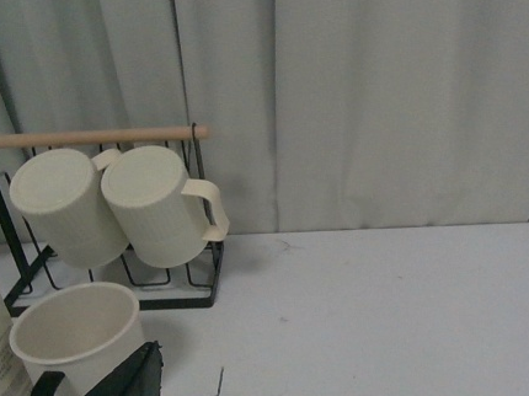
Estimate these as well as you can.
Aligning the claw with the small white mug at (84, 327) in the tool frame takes 8 inches to the left and 8 inches down.
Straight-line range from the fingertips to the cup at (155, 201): 14 inches.
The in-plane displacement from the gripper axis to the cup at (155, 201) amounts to 5 inches to the left and 5 inches down.
